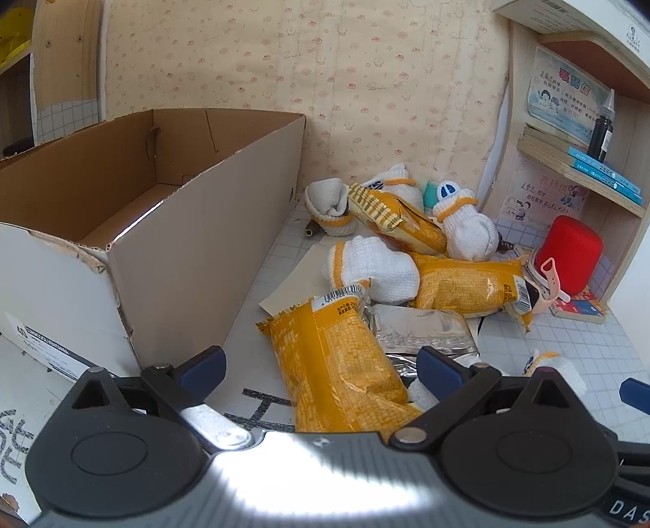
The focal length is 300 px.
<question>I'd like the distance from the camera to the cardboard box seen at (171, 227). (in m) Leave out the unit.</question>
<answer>0.104</answer>
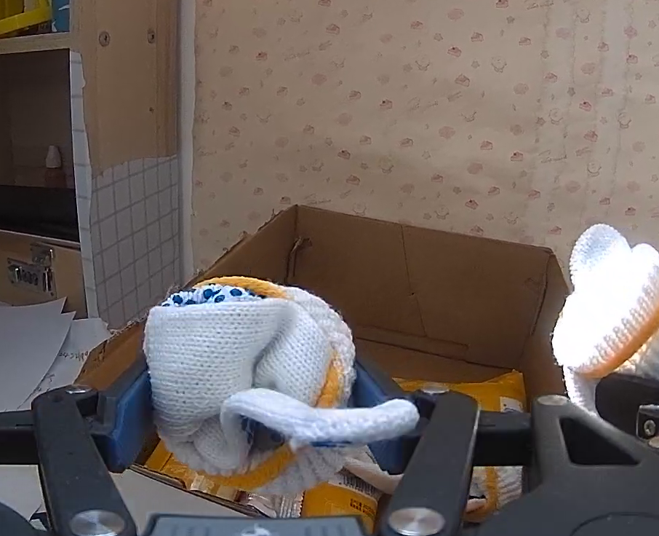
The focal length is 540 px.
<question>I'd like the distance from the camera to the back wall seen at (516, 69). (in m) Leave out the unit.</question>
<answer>0.373</answer>
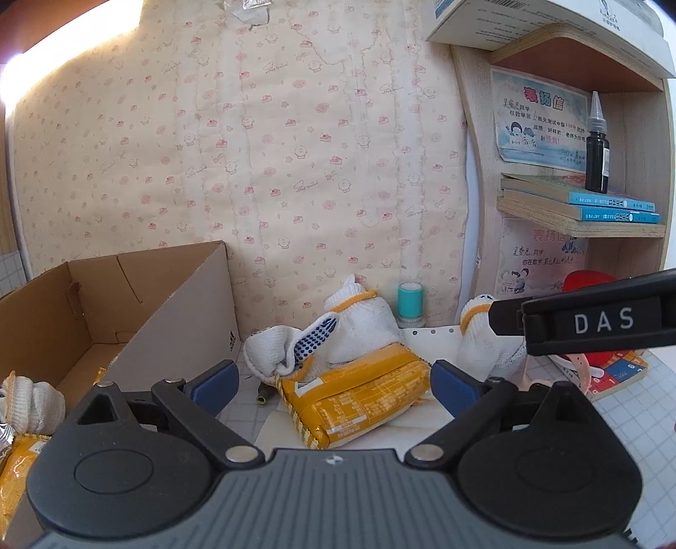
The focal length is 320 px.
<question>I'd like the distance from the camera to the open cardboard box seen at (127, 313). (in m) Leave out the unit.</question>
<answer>0.309</answer>
